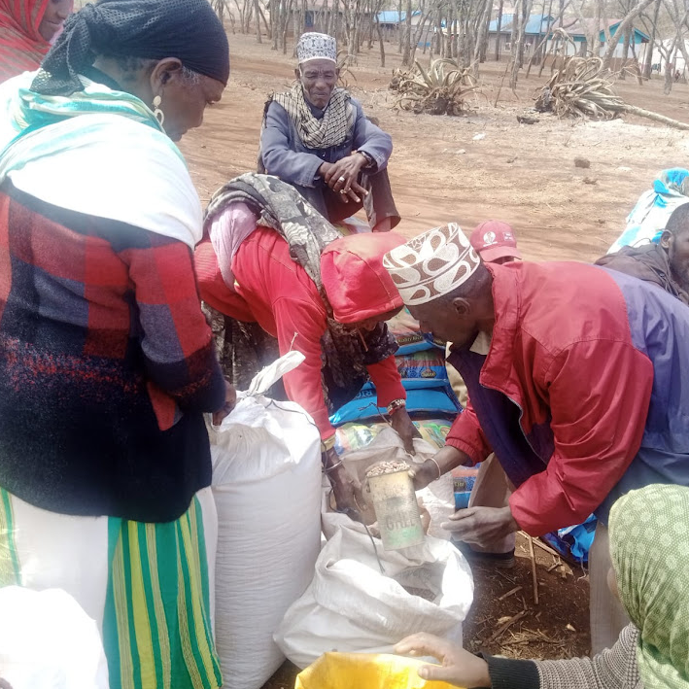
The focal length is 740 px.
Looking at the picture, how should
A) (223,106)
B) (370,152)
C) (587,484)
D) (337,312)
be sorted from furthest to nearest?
(223,106) → (370,152) → (337,312) → (587,484)

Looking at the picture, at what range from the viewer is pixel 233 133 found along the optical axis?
1064 centimetres

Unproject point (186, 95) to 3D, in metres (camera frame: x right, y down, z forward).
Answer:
(-0.32, -0.50, 1.47)

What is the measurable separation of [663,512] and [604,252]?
5.69 metres

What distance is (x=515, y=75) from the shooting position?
17630mm

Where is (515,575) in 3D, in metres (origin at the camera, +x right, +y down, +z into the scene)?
(0.61, 0.83, 2.64)

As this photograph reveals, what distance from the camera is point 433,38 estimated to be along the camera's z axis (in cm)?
2145

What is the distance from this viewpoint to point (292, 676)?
2140 mm

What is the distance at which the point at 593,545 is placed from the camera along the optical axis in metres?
2.13

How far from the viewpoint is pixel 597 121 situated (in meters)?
12.9

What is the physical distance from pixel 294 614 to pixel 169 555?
1.74 feet

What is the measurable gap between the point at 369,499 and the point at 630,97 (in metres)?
18.4

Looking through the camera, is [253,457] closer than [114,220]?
No

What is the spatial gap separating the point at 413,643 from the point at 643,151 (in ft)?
34.4

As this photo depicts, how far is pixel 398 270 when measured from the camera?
1.88 m

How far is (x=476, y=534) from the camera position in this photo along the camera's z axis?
2.16 m

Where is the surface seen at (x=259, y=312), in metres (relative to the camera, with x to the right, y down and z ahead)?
(-0.30, -0.11, 2.60)

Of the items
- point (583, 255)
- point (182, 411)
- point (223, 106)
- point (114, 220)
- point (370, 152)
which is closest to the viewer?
point (114, 220)

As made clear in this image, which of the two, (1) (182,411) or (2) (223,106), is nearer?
(1) (182,411)

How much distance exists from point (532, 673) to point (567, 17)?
45775mm

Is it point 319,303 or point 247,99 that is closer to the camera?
point 319,303

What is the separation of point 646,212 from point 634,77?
23.6 meters

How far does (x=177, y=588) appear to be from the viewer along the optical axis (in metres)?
1.63
